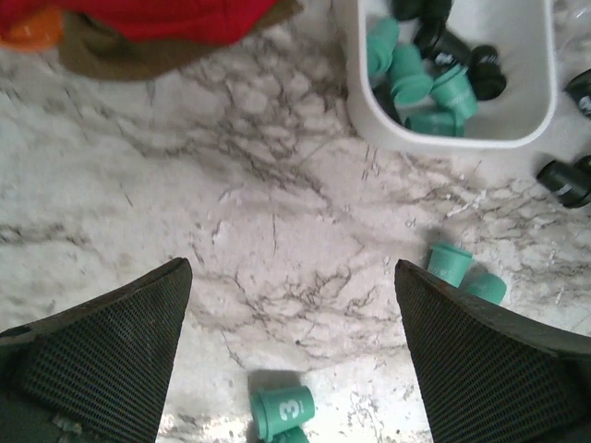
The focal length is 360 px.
depth to pixel (220,245): 29 centimeters
dist pixel (217,233) to pixel (74,136): 13 centimeters
more remote of pixel (584,173) and pixel (132,384): pixel (584,173)
pixel (317,331) depth from viewpoint: 30 centimeters
